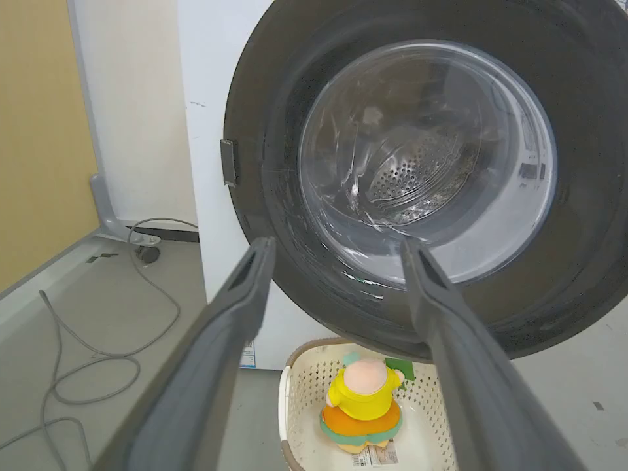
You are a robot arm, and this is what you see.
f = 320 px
I want to know how far pixel 577,419 is from the camera. Reply in plain English. -> Looking through the camera, pixel 577,419 is about 60.3 centimetres away.
Give me the range from the camera to pixel 368,183. Reply in plain English. -> The z-distance from the camera to pixel 368,183 is 51.5 centimetres.
What depth would a depth sensor at the camera report for pixel 368,284? Reply in plain English. -> The camera sees pixel 368,284 at a depth of 50.8 centimetres.
So how far away from us is pixel 468,103 in this picture? Reply in plain English. -> The z-distance from the camera to pixel 468,103 is 42.2 centimetres.
How far does pixel 577,419 sit from pixel 44,424? Reply in plain English. -> Pixel 44,424 and pixel 577,419 are 104.1 centimetres apart.
camera to pixel 294,366 distance pls
Reply in plain English. -> Looking through the camera, pixel 294,366 is about 55.8 centimetres away.
